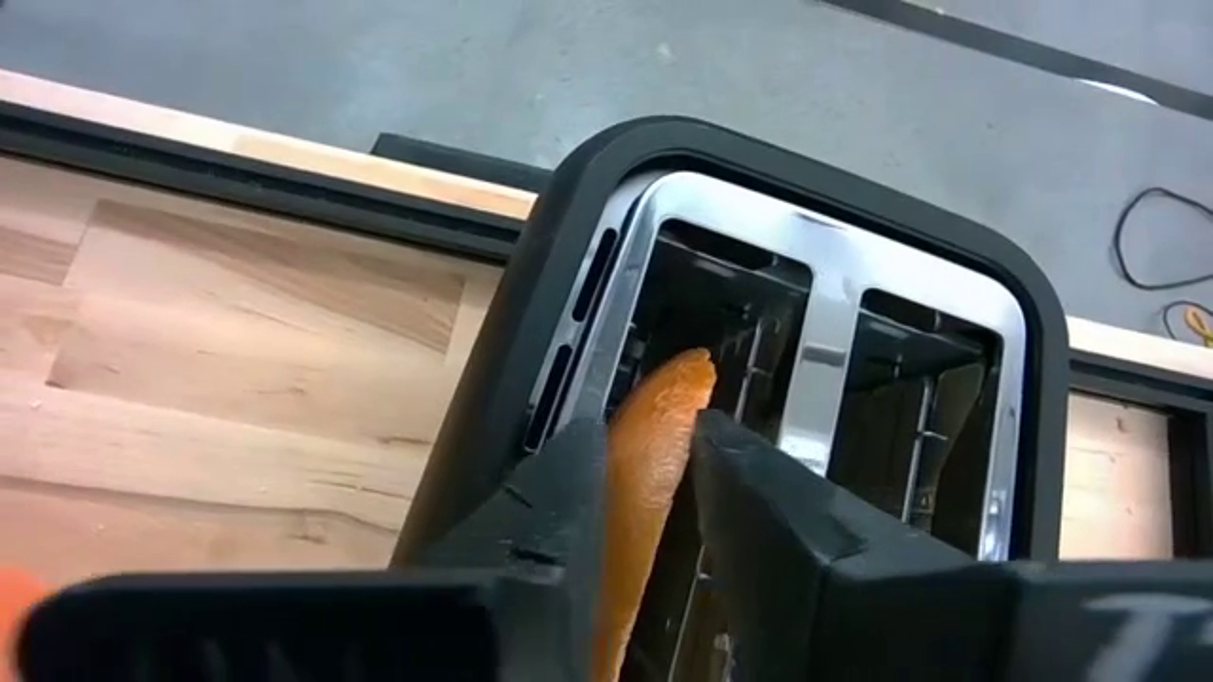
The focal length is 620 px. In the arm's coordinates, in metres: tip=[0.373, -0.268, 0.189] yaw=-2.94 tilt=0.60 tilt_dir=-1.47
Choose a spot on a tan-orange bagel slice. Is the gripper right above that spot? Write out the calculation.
Tan-orange bagel slice: at (664, 404)
Spot straight below the gripper: (657, 446)
Error right in the image ≈ 0.002 m
Error up in the image ≈ 0.009 m
Image right, in the arm's axes = (cos(yaw), sin(yaw)) = (cos(-2.94), sin(-2.94)) = (-0.980, -0.200)
Image up, in the arm's axes = (-sin(yaw), cos(yaw)) = (0.200, -0.980)
Move = error right * image right + error up * image up = 0.002 * (-0.980, -0.200) + 0.009 * (0.200, -0.980) = (0.000, -0.009) m
New position = tip + move = (0.373, -0.268) + (0.000, -0.009) = (0.373, -0.277) m
Distance to move = sqrt(0.000^2 + (-0.009)^2) = 0.009 m
Lined up (within 0.02 m)? 0.009 < 0.02, so yes
